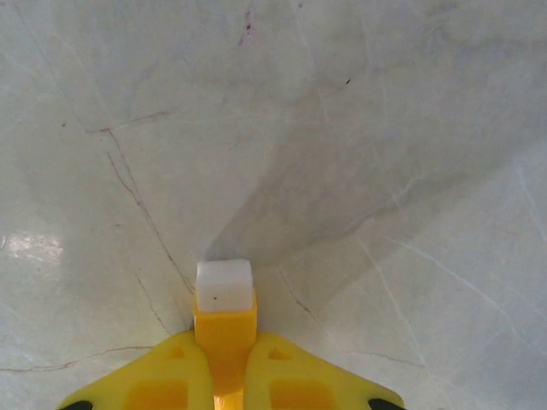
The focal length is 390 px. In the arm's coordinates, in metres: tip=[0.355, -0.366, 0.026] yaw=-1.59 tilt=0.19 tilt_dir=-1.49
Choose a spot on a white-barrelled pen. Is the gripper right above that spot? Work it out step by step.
White-barrelled pen: at (225, 320)
Going straight down, the gripper lands at: (225, 346)
Error right in the image ≈ -0.001 m
Error up in the image ≈ 0.017 m
Image right, in the arm's axes = (cos(yaw), sin(yaw)) = (cos(-1.59), sin(-1.59)) = (-0.019, -1.000)
Image up, in the arm's axes = (-sin(yaw), cos(yaw)) = (1.000, -0.019)
Move = error right × image right + error up × image up = -0.001 × (-0.019, -1.000) + 0.017 × (1.000, -0.019) = (0.017, 0.001) m
Target = tip + move = (0.355, -0.366) + (0.017, 0.001) = (0.372, -0.365) m
Distance to move = √(0.017² + 0.001²) = 0.017 m
Lined up (within 0.02 m)? 0.017 < 0.02, so yes
